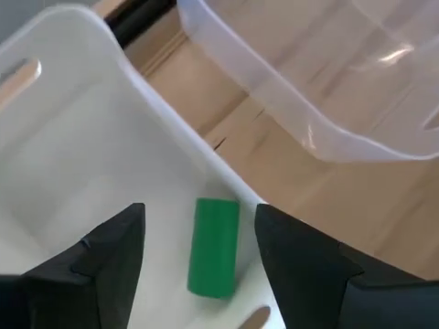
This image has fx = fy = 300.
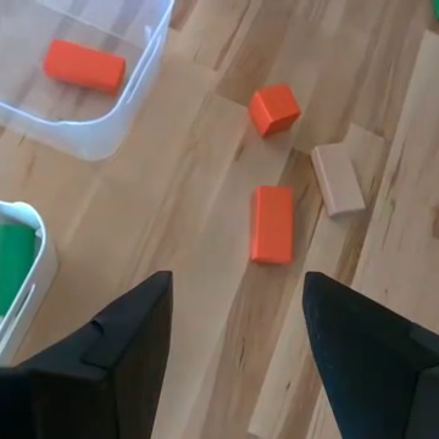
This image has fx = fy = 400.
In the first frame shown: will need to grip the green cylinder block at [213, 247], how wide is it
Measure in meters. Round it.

0.03

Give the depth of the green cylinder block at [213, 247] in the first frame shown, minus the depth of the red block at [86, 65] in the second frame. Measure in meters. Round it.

-0.12

